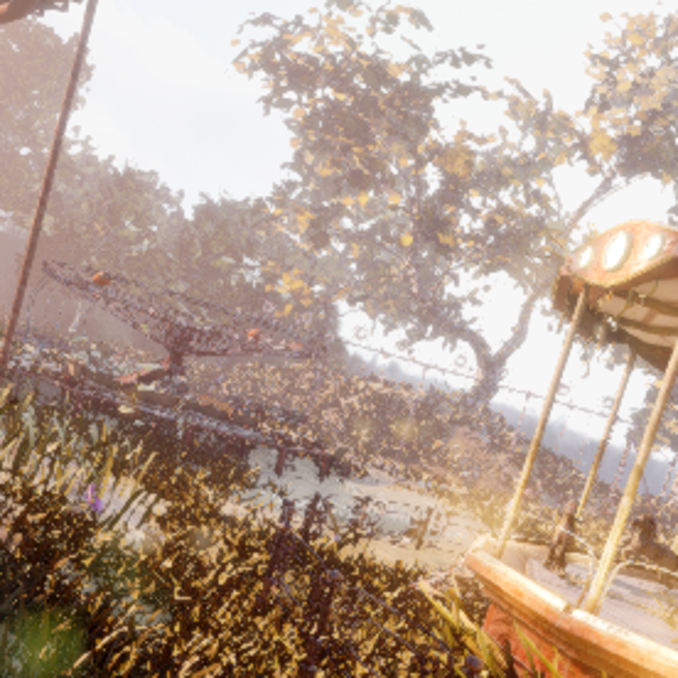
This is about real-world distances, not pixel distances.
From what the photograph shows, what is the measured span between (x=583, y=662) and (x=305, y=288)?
5572 cm

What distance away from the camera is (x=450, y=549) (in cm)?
1820

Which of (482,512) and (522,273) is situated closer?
(482,512)

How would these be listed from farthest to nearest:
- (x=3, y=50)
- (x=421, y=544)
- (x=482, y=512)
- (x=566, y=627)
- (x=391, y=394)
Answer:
(x=3, y=50) > (x=391, y=394) > (x=482, y=512) > (x=421, y=544) > (x=566, y=627)

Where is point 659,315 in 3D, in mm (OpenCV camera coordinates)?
(3833, -172, 9890)

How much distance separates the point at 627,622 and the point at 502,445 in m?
47.5

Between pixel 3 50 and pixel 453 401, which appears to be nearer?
pixel 453 401

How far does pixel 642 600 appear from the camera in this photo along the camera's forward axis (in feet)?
33.2

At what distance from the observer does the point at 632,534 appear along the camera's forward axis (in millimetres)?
35039

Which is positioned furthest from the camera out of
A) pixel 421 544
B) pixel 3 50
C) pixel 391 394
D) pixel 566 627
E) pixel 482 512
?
pixel 3 50

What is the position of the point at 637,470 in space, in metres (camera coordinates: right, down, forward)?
(2.75, 1.27, 7.33)

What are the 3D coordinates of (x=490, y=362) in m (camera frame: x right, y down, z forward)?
(11.42, 2.34, 61.37)

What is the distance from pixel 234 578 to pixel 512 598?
145 inches

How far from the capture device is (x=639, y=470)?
7.33 metres

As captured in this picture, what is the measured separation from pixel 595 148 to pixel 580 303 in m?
53.6

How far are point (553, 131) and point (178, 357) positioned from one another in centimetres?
3583

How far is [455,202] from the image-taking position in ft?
192

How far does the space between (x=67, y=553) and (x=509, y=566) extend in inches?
201

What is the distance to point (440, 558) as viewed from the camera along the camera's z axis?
53.4ft

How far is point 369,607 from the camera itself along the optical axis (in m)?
11.1

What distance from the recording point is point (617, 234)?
8.40 meters

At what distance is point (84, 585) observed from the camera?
651 centimetres

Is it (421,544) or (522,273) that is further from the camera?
(522,273)
